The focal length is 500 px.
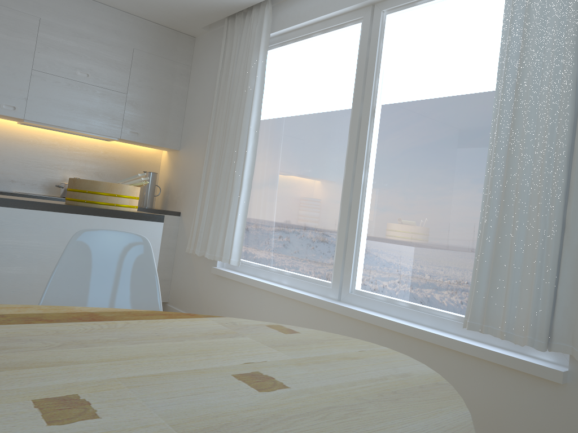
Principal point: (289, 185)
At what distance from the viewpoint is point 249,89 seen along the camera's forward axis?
13.1ft

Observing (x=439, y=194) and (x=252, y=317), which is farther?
(x=252, y=317)

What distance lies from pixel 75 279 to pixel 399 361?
1114 mm

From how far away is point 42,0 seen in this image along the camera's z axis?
4.12m

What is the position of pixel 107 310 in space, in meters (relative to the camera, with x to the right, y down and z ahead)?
(-0.46, 0.32, 1.27)

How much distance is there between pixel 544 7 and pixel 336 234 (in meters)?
1.73

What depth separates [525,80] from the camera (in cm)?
224

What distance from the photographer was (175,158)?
4980 millimetres

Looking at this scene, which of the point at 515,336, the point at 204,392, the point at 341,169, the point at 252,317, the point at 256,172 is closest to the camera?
the point at 204,392

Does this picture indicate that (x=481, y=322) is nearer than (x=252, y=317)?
Yes

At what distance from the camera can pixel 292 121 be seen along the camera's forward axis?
12.4ft

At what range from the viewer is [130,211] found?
2.58 meters

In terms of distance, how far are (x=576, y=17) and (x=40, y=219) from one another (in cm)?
252

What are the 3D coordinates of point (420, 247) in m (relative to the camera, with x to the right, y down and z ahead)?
(0.72, 0.34, 2.75)

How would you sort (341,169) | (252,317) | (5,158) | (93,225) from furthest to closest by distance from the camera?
(5,158) > (252,317) > (341,169) > (93,225)

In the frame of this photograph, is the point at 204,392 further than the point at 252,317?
No

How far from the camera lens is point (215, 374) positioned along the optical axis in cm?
88

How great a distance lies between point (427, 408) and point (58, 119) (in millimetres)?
4127

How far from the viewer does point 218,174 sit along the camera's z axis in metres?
4.14

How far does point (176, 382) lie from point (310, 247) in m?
2.64

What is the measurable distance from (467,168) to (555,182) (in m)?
0.58

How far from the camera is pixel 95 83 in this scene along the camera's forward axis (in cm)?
440

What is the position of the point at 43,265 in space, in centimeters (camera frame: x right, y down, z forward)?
(-114, 37, 233)
